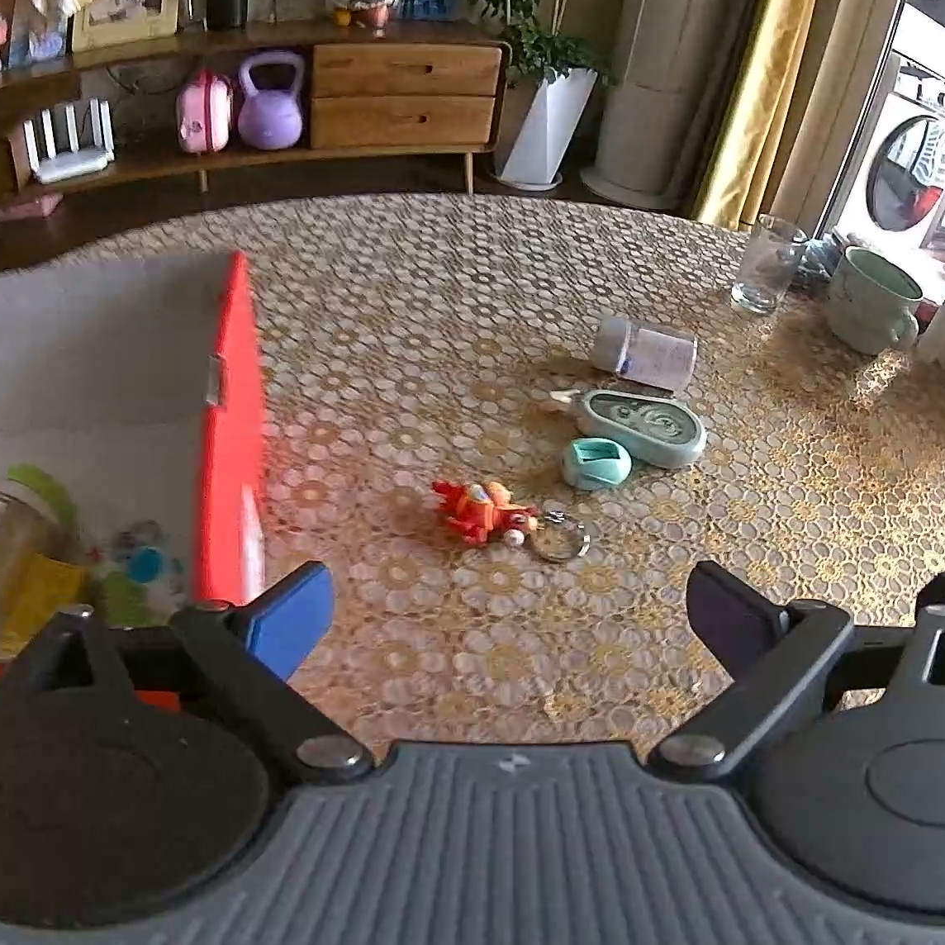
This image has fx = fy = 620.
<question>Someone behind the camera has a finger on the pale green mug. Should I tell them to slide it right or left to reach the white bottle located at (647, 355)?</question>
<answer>left</answer>
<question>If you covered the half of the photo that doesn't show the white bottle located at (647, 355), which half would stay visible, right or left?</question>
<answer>right</answer>
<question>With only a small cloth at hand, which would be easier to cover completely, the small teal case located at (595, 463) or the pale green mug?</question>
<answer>the small teal case</answer>
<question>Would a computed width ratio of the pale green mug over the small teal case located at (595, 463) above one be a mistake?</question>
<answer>no</answer>
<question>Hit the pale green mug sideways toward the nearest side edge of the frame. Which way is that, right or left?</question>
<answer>right</answer>
